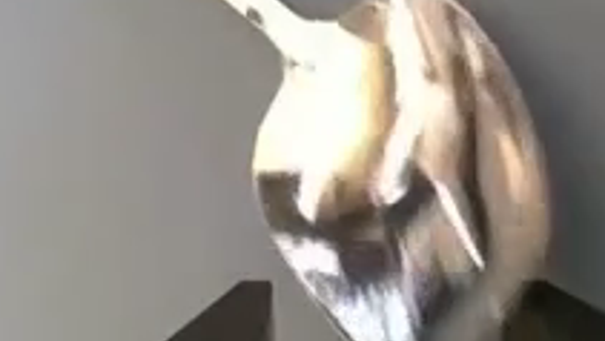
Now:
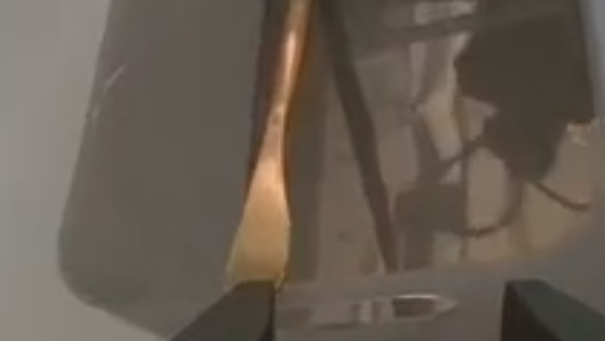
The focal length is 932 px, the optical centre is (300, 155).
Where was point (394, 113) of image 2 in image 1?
out of view
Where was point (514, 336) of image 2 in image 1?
on the gripper
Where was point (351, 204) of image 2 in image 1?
out of view
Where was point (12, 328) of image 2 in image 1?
out of view
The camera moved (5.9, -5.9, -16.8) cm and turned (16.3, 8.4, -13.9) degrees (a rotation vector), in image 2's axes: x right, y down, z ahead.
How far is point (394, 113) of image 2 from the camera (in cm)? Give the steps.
Same point in image 1: out of view, so can't triangulate
Depth by eye ≈ 31.3 cm
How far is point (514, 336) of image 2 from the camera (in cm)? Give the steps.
Same point in image 1: it moves with the camera, so can't triangulate
Depth by eye ≈ 10.0 cm
